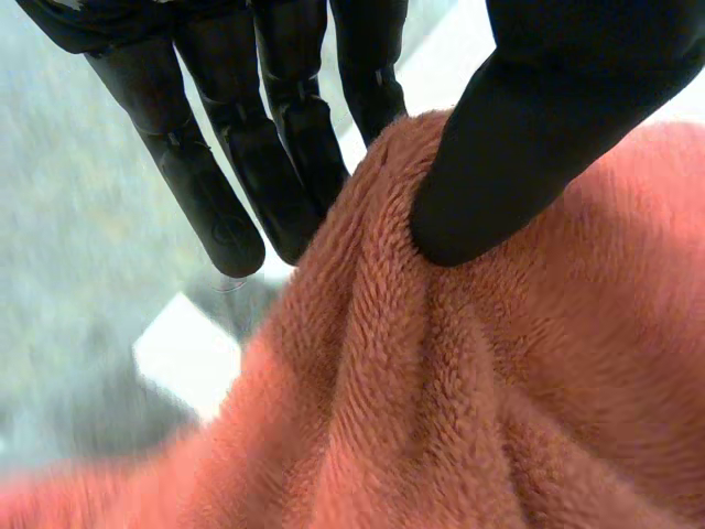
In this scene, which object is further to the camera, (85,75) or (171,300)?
(171,300)

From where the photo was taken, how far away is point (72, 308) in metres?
0.507

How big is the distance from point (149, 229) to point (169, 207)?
0.036 metres

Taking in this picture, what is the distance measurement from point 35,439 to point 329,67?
601 millimetres

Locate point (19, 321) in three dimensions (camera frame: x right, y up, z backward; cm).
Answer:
(-37.9, -6.0, -48.5)

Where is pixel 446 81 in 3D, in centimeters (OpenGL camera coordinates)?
(10.2, 20.6, -47.4)

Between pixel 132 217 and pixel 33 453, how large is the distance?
0.962 ft

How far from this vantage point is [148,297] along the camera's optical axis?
1.779ft

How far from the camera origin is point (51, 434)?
0.520 meters

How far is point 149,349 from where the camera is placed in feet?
1.818

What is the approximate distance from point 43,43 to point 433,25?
51.2 centimetres

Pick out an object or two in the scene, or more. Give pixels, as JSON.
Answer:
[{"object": "orange cloth", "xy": [495, 386]}]

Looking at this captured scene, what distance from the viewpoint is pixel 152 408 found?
1.864 ft

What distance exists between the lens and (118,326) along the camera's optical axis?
1.750ft

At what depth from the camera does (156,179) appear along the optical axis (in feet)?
1.717

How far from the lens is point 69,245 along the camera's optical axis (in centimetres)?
49.4

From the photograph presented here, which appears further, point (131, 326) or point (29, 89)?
point (131, 326)
